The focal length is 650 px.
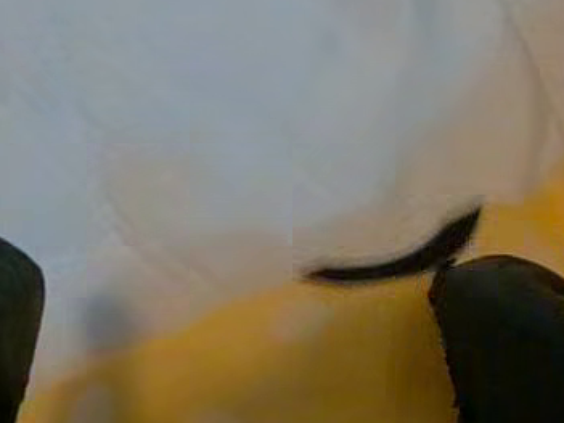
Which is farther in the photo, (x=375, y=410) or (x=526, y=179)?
(x=526, y=179)

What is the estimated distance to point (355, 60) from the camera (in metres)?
0.16

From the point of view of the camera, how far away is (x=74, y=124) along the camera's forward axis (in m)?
0.15

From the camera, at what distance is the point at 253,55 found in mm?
153

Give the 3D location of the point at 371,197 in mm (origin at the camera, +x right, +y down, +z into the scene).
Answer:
(20, -3, 151)

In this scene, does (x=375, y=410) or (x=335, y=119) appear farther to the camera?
(x=335, y=119)

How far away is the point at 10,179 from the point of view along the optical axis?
0.14 m

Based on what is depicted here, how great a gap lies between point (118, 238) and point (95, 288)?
0.49 inches

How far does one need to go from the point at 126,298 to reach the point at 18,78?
0.06 metres

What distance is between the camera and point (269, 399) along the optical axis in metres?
0.12

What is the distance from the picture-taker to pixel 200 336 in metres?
0.14

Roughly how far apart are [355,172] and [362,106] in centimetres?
1.6

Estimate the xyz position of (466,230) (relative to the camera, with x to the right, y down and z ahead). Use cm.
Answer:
(4.0, 0.4, 15.0)

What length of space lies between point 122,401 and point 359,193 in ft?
0.23

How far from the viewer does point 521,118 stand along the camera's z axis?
158 mm

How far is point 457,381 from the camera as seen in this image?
0.310 feet

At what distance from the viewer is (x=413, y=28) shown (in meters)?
0.16

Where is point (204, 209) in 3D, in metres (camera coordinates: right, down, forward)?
(-0.018, 0.000, 0.148)

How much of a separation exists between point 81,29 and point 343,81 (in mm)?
63
